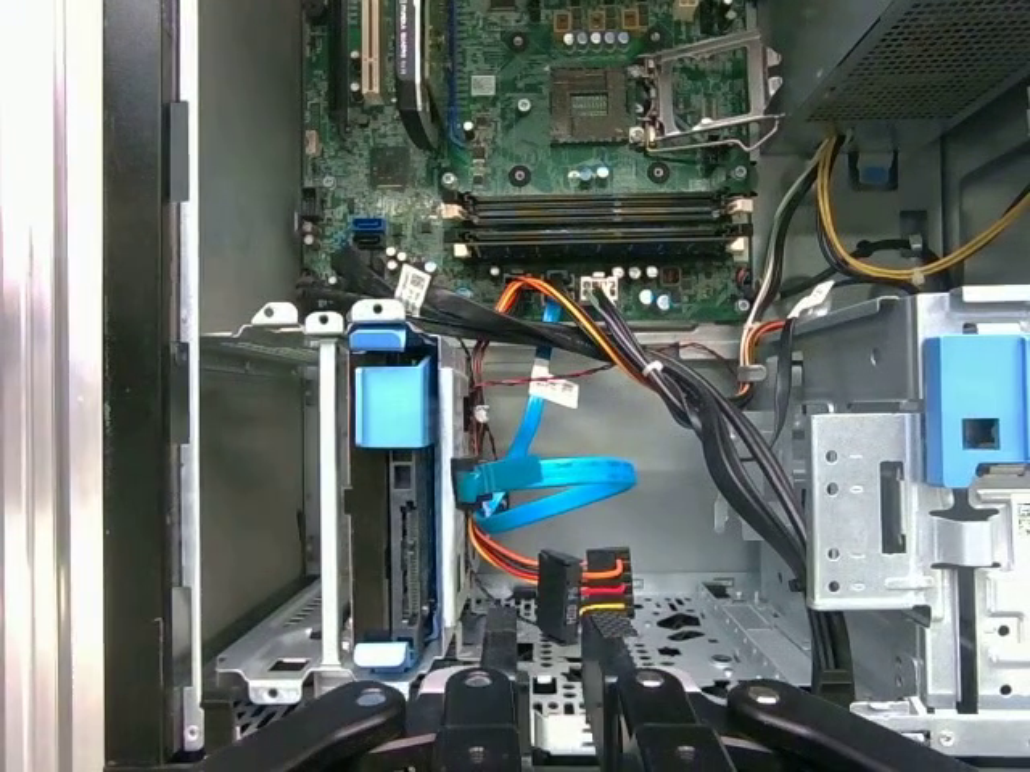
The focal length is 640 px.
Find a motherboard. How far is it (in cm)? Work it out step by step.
Location: (480, 153)
Endpoints: (304, 163), (750, 163)
Span in pixels = 750 - 304 = 446 px
Actual span ≈ 24.3 cm
Depth = focal length * actual span / span in pixels = 640 * 24.3 / 446 = 34.9 cm
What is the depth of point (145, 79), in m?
0.194
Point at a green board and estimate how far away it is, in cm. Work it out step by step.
Location: (517, 68)
Endpoints: (306, 162), (747, 162)
Span in pixels = 747 - 306 = 441 px
Actual span ≈ 24.0 cm
Depth = focal length * actual span / span in pixels = 640 * 24.0 / 441 = 34.8 cm
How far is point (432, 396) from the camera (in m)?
0.219
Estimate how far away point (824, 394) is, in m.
0.262
